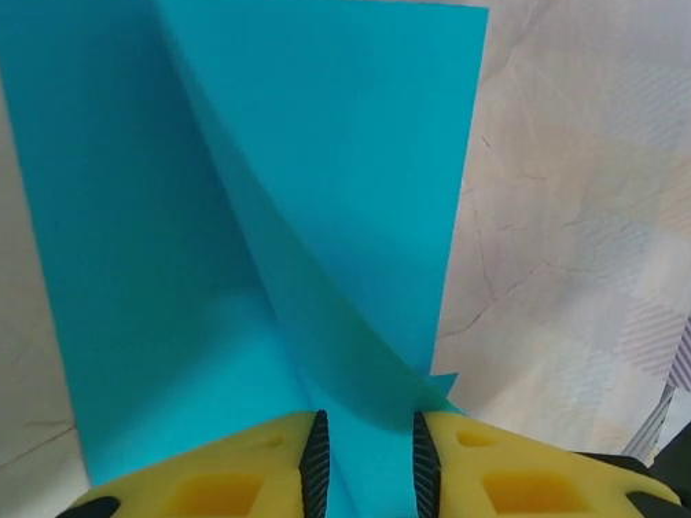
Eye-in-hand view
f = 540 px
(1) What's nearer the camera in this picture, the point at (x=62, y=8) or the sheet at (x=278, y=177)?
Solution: Going with the point at (x=62, y=8).
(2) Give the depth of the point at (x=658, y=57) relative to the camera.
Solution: The depth is 0.228 m.
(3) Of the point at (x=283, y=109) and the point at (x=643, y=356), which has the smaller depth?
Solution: I'd say the point at (x=283, y=109).
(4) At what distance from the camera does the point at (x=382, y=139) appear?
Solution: 0.112 m, roughly.
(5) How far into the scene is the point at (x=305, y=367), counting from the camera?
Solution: About 0.118 m from the camera.
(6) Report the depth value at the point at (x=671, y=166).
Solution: Around 0.301 m.
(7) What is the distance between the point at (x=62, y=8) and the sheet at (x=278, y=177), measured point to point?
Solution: My estimate is 0.043 m.
